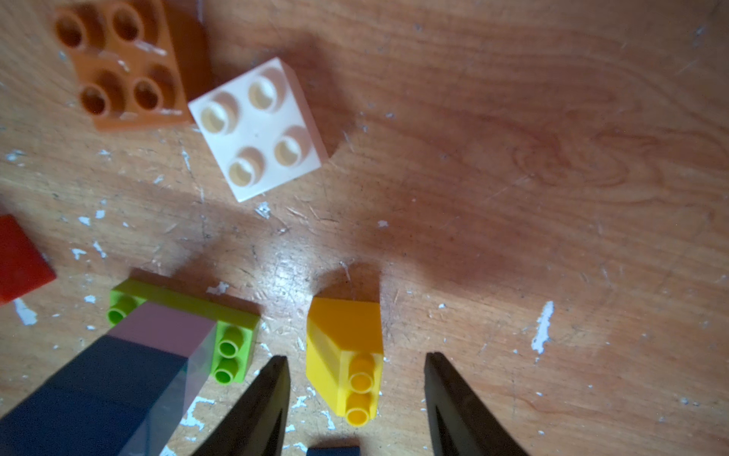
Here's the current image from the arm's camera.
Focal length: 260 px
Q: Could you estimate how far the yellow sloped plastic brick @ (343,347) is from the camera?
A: 3.7 in
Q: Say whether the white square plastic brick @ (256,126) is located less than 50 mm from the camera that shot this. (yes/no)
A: no
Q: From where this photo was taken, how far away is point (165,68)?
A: 3.0 in
